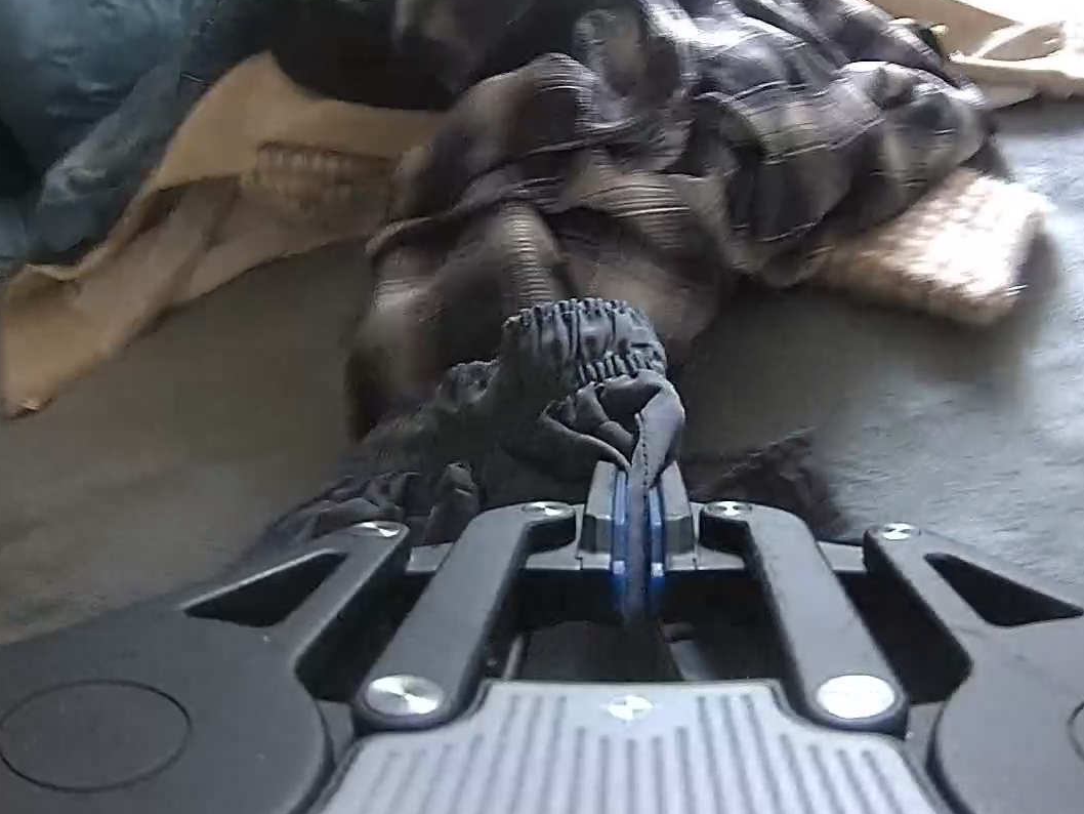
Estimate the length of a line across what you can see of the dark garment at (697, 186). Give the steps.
True size ≈ 22.5 cm
Edge pixels: (414, 153), (901, 211)
Size in pixels = √((901 − 414)² + (211 − 153)²) = 490 px
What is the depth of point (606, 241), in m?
0.27
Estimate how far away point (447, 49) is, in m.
0.41
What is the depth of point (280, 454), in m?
0.31
